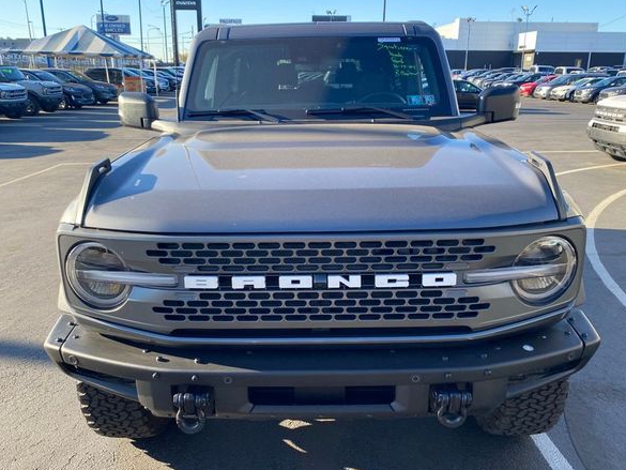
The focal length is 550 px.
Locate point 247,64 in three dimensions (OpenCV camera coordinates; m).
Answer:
(-0.44, -1.15, 3.68)

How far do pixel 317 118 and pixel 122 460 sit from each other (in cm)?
224

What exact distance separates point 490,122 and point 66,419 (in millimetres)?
3264

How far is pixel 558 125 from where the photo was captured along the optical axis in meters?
19.5

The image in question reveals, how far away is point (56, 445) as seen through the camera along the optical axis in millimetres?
2817

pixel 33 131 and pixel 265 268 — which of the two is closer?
pixel 265 268

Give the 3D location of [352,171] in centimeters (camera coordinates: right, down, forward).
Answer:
(17, -27, 234)

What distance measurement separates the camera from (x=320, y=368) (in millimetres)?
1999

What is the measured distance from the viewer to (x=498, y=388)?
2.08 m

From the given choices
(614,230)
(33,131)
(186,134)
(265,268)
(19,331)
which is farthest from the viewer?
(33,131)

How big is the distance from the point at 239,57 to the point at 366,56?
2.83ft

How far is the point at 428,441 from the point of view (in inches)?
112

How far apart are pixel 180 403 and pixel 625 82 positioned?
105 feet

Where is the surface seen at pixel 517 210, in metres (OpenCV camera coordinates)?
(0.76, -0.09, 2.06)

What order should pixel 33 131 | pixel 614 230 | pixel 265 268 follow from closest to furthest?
pixel 265 268 → pixel 614 230 → pixel 33 131

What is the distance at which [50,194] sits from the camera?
856 centimetres

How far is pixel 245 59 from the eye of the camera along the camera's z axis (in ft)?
12.1

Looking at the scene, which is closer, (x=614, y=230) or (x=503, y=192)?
(x=503, y=192)

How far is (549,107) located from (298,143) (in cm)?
2937

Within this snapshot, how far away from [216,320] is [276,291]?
0.84 ft

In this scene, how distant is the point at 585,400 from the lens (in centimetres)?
322

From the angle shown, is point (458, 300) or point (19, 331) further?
point (19, 331)

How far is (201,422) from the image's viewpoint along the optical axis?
6.98 feet
